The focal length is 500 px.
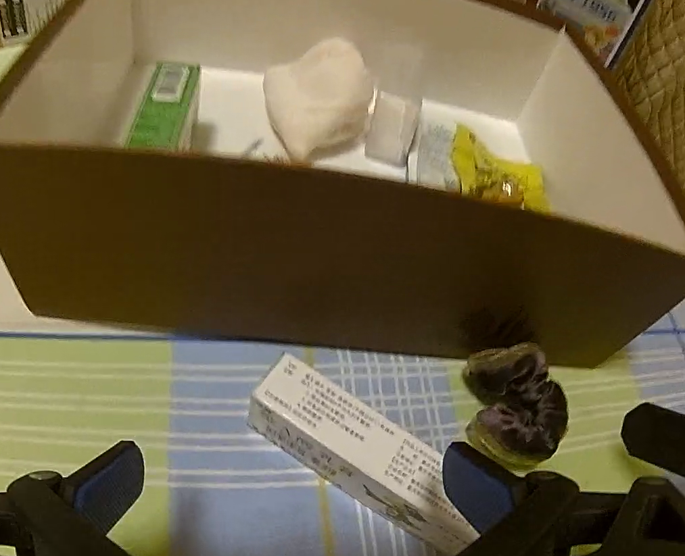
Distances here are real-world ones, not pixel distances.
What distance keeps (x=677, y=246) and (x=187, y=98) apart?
286 millimetres

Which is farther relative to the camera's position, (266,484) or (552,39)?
(552,39)

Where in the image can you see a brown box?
(308,262)

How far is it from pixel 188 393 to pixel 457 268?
0.14m

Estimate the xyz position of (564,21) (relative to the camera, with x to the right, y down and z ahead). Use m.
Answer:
(0.183, -0.212, 0.346)

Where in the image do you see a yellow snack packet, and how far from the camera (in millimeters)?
[498, 181], 351 millimeters

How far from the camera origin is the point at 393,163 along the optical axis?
1.164 feet

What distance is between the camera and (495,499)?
10.3 cm

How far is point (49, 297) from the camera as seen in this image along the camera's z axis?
216 mm

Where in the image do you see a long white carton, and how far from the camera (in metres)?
[349,444], 0.196 metres

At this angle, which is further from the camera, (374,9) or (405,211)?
(374,9)

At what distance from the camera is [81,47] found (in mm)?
242

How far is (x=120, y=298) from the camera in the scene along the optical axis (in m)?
0.22

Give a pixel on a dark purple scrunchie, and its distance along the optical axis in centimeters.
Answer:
[518,411], 24.2 centimeters

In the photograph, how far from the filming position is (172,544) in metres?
0.19

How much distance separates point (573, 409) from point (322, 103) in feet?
0.82

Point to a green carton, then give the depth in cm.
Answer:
(163, 107), 25.9 cm

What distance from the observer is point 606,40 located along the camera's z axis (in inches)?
18.28

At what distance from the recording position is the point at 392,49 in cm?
37.4

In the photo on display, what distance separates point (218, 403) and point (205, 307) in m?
0.05

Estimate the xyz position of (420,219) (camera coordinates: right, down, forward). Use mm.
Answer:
(28, -21, 181)

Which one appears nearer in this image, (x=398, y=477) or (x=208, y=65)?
(x=398, y=477)
